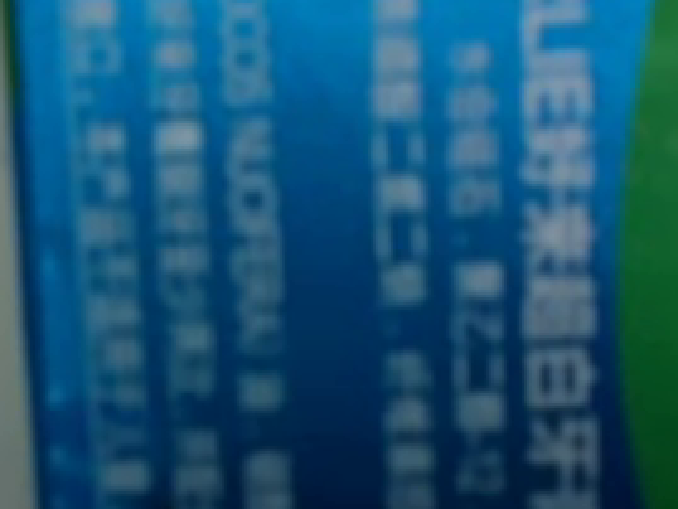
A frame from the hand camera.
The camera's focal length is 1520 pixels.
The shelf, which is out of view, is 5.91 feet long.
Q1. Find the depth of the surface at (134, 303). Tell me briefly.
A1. I'd say 8.1 centimeters.

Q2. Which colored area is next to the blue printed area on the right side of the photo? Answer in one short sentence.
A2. A green area is next to the blue printed area on the right.

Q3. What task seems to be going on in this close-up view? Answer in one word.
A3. Inspection

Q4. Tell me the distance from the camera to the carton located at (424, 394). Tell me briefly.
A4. Close to 8.2 centimeters.

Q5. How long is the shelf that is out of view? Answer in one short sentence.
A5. The shelf is 5.91 feet long.

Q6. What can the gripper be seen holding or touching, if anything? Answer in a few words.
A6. Nothing; no gripper is visible

